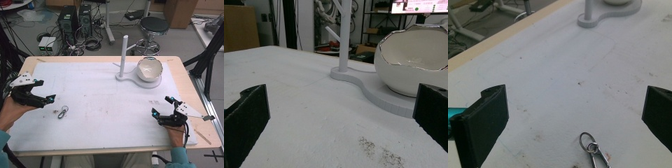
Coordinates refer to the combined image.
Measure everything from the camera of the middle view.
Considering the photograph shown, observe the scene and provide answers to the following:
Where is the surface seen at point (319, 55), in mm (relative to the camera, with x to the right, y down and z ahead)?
(-59, -101, 539)

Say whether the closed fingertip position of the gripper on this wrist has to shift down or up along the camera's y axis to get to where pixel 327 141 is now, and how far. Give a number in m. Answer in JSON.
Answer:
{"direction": "down", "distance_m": 0.060}

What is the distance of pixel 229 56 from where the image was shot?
512 mm

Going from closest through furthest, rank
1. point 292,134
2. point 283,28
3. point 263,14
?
point 292,134 → point 283,28 → point 263,14

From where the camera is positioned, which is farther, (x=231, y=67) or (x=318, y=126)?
(x=231, y=67)

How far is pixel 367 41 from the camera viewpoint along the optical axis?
3.33 m

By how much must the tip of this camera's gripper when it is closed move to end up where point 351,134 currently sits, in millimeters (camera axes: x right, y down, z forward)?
(19, 56, 77)

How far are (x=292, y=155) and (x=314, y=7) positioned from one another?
124.55 inches

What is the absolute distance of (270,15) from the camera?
2.25 metres

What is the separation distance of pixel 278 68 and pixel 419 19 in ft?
5.42

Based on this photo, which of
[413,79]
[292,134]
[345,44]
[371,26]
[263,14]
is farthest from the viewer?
[371,26]

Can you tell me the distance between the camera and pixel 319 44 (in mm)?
3324

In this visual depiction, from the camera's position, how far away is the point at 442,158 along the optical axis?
16.3 cm

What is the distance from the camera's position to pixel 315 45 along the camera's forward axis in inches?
126.89

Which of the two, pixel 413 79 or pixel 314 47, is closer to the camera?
pixel 413 79

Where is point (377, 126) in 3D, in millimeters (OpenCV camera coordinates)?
(54, 56, 204)

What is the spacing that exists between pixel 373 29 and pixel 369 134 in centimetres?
317.8

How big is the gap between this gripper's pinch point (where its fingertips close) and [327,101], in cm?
14.9

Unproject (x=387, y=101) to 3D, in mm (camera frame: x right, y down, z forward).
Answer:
(78, 27, 238)

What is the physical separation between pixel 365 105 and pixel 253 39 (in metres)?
2.12

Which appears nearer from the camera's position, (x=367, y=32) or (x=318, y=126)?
(x=318, y=126)

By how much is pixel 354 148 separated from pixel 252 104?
131 millimetres

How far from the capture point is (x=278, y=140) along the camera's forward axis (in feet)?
0.57

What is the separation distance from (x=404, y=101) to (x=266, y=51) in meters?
0.54

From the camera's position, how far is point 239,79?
1.095 ft

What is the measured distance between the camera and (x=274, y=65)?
0.43 metres

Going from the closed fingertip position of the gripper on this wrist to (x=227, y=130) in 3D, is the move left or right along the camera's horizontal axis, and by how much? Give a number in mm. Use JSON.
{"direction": "left", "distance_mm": 40}
